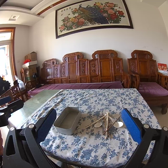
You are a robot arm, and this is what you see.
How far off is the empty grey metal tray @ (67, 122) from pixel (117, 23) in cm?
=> 185.5 cm
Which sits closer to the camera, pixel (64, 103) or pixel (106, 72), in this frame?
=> pixel (64, 103)
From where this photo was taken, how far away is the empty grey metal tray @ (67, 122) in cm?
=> 47.8 cm
